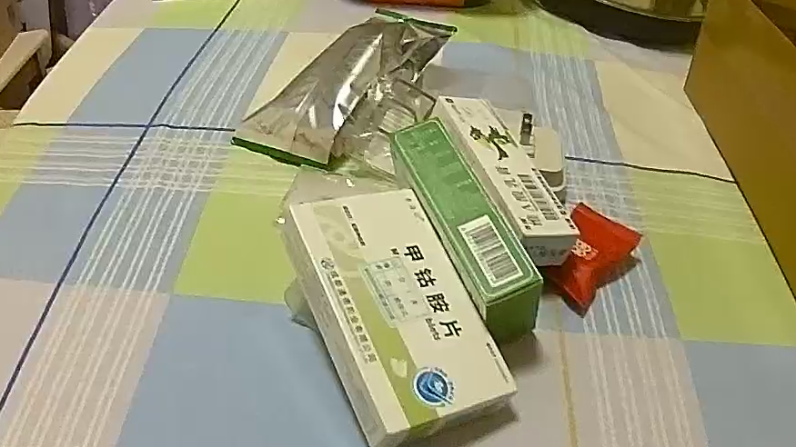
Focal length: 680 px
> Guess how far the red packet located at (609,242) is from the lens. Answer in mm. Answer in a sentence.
The camera is separated from the red packet located at (609,242) by 396 millimetres.
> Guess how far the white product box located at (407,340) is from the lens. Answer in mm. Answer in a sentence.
The camera is separated from the white product box located at (407,340) by 305 millimetres.
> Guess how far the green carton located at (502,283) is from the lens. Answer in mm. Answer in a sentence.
The camera is separated from the green carton located at (502,283) by 312 millimetres.
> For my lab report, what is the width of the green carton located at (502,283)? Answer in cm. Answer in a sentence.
The estimated width of the green carton located at (502,283) is 3.2 centimetres.
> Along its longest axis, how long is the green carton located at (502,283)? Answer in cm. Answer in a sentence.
The actual length of the green carton located at (502,283) is close to 12.5 centimetres.
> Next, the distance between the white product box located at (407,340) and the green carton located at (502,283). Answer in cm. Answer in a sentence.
The distance separating the white product box located at (407,340) and the green carton located at (502,283) is roughly 5.2 centimetres.
